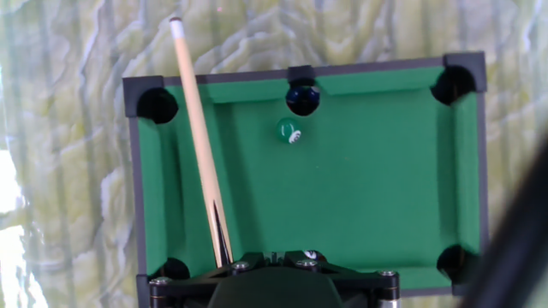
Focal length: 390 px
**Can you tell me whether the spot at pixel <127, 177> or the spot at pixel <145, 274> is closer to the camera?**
spot at pixel <145, 274>

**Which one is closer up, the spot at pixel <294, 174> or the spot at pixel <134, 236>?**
spot at pixel <294, 174>

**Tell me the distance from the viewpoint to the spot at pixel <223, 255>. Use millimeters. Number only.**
369

